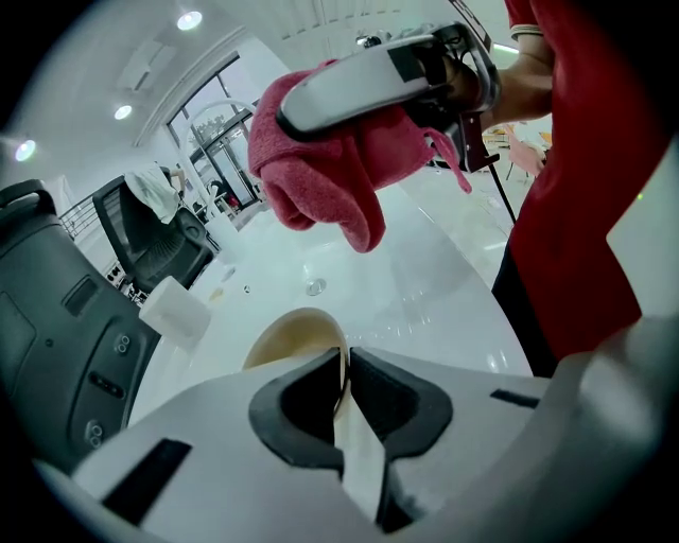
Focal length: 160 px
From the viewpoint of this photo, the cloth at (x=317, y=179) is 7.6 centimetres away.
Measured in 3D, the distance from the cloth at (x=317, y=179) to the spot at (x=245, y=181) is 502.7 centimetres.
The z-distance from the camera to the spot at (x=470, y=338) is 9.8 centimetres.
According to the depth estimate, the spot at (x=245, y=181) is 369.0 centimetres from the camera.
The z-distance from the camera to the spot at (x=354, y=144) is 7.4 centimetres.
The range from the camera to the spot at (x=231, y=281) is 29.1 centimetres.
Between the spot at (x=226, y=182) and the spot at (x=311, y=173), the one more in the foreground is the spot at (x=311, y=173).
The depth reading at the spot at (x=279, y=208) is 8.8 centimetres.
